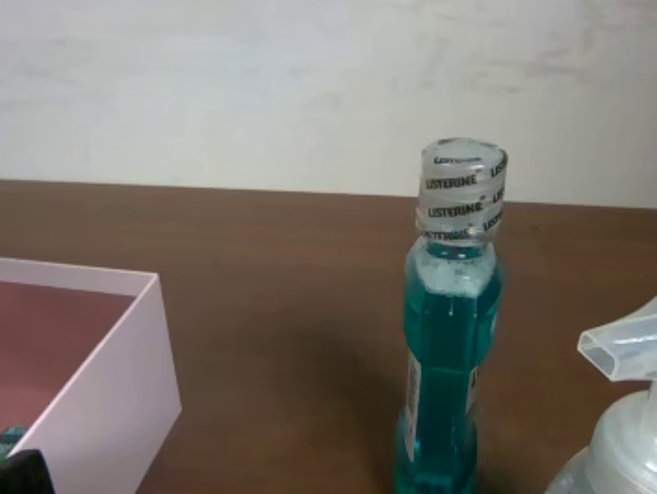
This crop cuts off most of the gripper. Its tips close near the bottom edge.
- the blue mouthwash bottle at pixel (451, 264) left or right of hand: Right
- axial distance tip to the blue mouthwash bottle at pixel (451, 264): 0.125 metres
